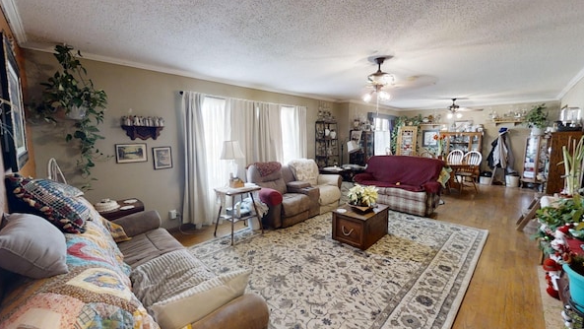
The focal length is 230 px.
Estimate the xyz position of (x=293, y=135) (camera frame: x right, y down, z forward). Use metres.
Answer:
(0.05, -0.64, 5.07)

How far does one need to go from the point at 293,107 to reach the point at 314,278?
3.56 metres

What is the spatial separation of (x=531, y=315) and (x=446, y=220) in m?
2.13

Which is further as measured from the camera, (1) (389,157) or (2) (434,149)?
(2) (434,149)

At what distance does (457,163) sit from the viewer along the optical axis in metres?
6.52

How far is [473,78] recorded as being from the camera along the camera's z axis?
373 cm

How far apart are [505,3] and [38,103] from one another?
415cm

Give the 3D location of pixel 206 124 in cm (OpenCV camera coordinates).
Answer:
(-135, -63, 369)

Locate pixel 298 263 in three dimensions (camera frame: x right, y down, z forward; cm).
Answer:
(8, 107, 257)

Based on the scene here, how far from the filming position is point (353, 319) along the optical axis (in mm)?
1813

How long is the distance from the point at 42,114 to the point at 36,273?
7.76 feet

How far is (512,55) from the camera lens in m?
2.64

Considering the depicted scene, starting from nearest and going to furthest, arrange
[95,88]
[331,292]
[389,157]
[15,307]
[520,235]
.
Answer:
1. [15,307]
2. [331,292]
3. [95,88]
4. [520,235]
5. [389,157]

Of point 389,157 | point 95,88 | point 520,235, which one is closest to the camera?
point 95,88

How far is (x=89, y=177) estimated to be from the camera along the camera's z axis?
108 inches

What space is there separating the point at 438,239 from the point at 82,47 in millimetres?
4716

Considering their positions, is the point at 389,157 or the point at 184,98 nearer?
the point at 184,98

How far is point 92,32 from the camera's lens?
2.10 m

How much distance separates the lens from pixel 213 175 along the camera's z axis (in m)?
3.81

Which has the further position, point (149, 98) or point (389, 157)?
point (389, 157)

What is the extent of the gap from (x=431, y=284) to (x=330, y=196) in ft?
7.26

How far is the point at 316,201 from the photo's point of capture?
402 centimetres

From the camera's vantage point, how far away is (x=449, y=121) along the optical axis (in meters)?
7.53
